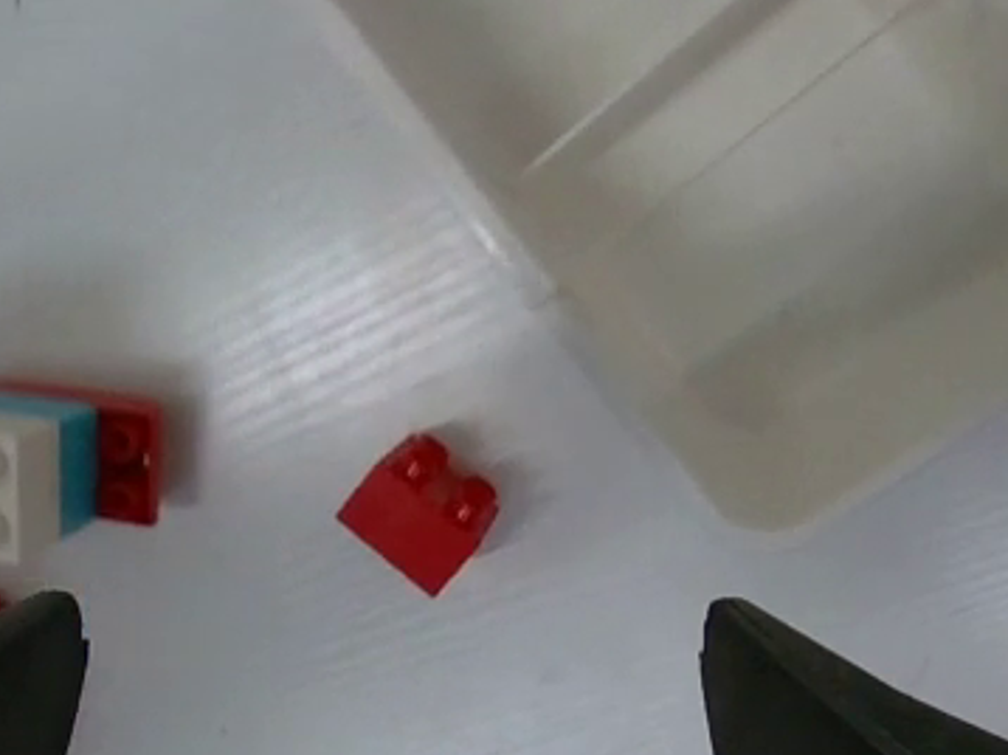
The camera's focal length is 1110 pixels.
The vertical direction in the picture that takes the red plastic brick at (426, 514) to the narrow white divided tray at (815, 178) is up.
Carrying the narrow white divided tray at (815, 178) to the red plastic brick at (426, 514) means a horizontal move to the left in the frame.
